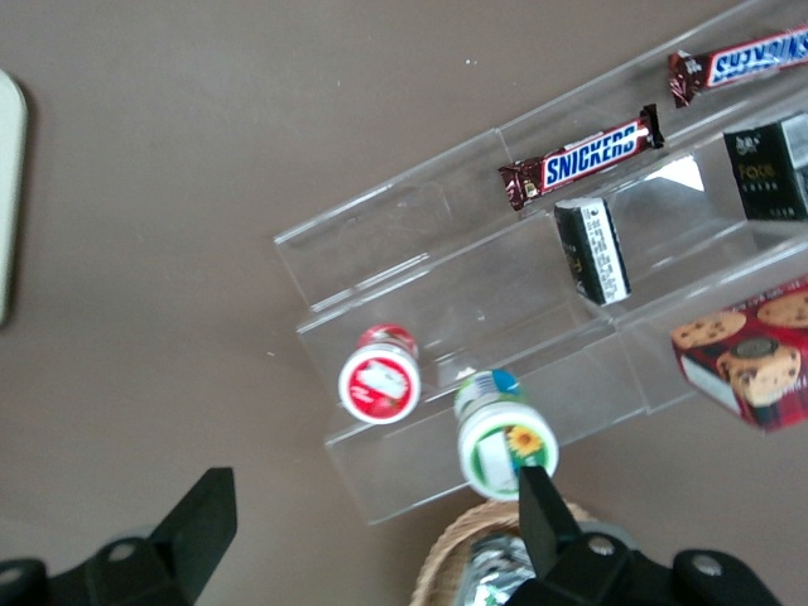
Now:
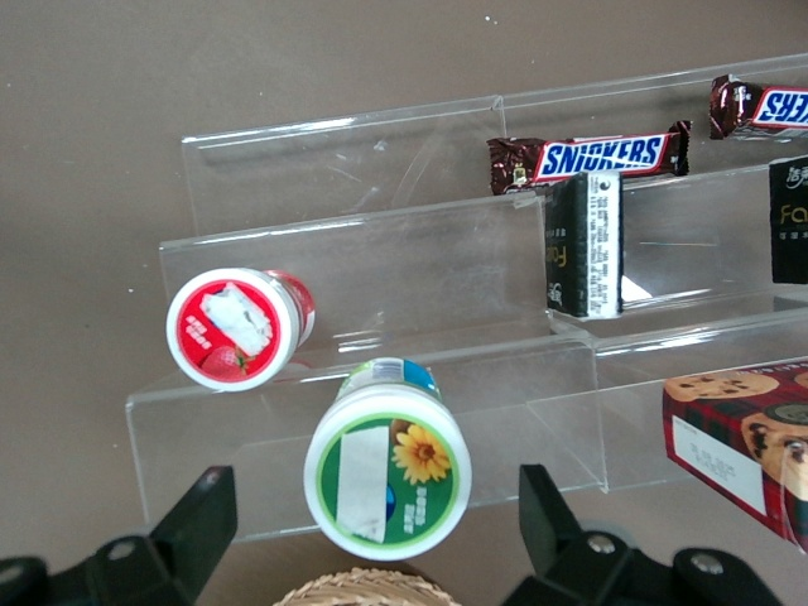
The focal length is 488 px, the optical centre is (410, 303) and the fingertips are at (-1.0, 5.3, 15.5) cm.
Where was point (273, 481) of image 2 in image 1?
[429, 465]
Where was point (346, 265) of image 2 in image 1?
[426, 305]
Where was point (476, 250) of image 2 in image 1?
[515, 266]
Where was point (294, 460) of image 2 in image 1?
[439, 448]
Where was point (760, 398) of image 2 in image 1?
[731, 338]
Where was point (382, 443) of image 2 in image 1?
[500, 441]
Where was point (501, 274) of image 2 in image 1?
[538, 277]
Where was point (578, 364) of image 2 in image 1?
[608, 339]
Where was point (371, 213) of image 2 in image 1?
[432, 261]
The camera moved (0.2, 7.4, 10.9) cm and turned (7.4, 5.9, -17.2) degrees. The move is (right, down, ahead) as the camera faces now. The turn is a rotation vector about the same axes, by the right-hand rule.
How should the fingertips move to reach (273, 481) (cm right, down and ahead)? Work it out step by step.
In image 1: (429, 465)
Lens distortion: small
With the camera's turn undone = (429, 465) rotated by (-7.4, -5.9, 17.2) degrees = (317, 529)
Parallax in y = 529 - 481 = 48 px
Pixels from centre = 529 - 303 = 226 px
Depth = (focal length * move down - pixels from centre * move ahead) / parallax = (488 * 7.4 - 226 * 10.9) / 48 = (3611.2 - 2463.4) / 48 = 1147.8 / 48 = 23.9 cm
Right of the camera = (x - centre x) * depth / focal length = (273 - 410) * 23.9 / 488 = -6.7 cm
Down from the camera = (y - centre y) * depth / focal length = (481 - 303) * 23.9 / 488 = 8.7 cm
From the fingertips = (right, down, depth) - fingertips = (-6.7, 8.7, 23.9) - (-1.0, 5.3, 15.5) = (-5.7, 3.4, 8.4) cm
If I closed now, would that point be between the fingertips? no
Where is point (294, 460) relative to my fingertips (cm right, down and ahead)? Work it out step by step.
In image 1: (439, 448)
Lens distortion: small
With the camera's turn undone = (439, 448) rotated by (-7.4, -5.9, 17.2) degrees = (333, 514)
Parallax in y = 514 - 460 = 54 px
Pixels from centre = 514 - 303 = 211 px
Depth = (focal length * move down - pixels from centre * move ahead) / parallax = (488 * 7.4 - 211 * 10.9) / 54 = (3611.2 - 2299.9) / 54 = 1311.3 / 54 = 24.3 cm
Right of the camera = (x - centre x) * depth / focal length = (294 - 410) * 24.3 / 488 = -5.8 cm
Down from the camera = (y - centre y) * depth / focal length = (460 - 303) * 24.3 / 488 = 7.8 cm
From the fingertips = (right, down, depth) - fingertips = (-5.8, 7.8, 24.3) - (-1.0, 5.3, 15.5) = (-4.8, 2.5, 8.8) cm
If I closed now, would that point be between the fingertips? no
